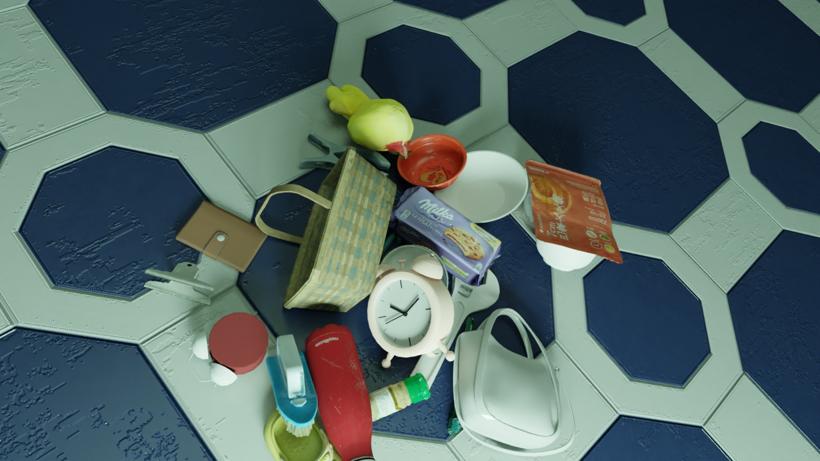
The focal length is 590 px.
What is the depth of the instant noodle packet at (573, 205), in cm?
106.4
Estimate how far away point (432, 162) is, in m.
1.075
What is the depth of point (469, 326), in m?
0.932
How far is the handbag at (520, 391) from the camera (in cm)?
94.8
